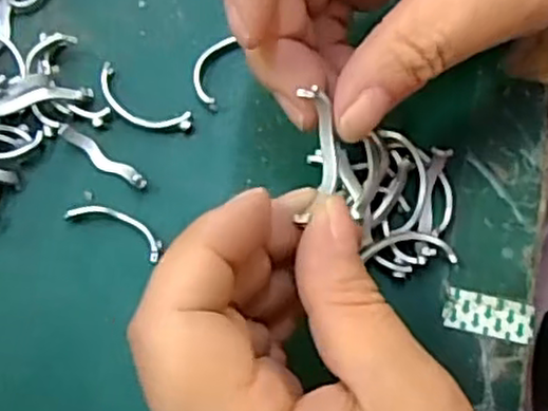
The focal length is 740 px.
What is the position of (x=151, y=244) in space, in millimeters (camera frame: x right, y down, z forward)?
(-39, 13, 237)

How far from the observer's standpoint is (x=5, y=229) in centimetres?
23.9

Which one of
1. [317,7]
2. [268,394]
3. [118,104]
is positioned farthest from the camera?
[118,104]

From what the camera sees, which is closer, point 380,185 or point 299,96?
point 299,96

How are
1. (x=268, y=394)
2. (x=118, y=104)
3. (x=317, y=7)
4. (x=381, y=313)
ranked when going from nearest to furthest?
(x=268, y=394) → (x=381, y=313) → (x=317, y=7) → (x=118, y=104)

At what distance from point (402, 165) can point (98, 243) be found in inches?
3.95

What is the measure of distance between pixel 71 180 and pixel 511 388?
0.509 ft

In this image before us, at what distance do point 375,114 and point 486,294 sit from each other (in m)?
0.078

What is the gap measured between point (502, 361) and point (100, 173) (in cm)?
14.1

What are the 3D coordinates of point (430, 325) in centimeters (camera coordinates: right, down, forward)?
(4.9, 3.8, 23.2)

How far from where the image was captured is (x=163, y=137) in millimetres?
249

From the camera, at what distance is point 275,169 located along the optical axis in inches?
9.75

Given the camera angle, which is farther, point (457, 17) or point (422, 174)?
point (422, 174)

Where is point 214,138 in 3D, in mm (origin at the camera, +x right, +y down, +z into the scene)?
(-20, -22, 249)

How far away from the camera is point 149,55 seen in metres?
0.257

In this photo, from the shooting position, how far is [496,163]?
0.808 feet

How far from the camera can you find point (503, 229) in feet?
0.787

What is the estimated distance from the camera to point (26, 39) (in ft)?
0.839

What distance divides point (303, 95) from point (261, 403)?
0.083 metres

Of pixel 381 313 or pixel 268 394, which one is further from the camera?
pixel 381 313

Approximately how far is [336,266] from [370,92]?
4.6 cm

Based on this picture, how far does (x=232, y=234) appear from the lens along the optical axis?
0.165 metres

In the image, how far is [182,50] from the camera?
0.843 ft
